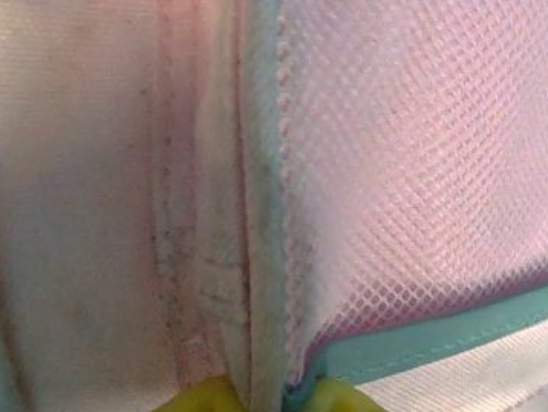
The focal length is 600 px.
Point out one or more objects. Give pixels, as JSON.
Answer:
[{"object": "pink mesh pocket", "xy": [492, 77]}]

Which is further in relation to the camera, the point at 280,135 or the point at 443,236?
the point at 443,236

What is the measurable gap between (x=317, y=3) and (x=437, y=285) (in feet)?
0.180

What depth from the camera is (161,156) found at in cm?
9.9

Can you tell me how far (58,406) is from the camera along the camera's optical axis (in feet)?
0.339

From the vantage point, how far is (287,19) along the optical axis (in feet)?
0.269

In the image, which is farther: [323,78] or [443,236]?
[443,236]

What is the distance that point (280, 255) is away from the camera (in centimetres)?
8.4

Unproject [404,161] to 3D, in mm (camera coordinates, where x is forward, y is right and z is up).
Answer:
(100, 22, 7)

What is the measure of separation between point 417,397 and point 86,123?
77mm

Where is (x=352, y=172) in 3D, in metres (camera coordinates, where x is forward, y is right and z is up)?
(0.093, 0.012, 0.005)

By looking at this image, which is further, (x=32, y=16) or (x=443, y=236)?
(x=443, y=236)

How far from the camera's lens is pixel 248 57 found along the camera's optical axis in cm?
8.0

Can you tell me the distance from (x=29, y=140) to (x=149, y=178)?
0.78 inches

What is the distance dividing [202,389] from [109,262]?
29 mm

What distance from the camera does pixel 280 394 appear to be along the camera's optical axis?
80 millimetres

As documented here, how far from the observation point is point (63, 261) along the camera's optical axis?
0.321 ft

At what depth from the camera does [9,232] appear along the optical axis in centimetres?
9.3
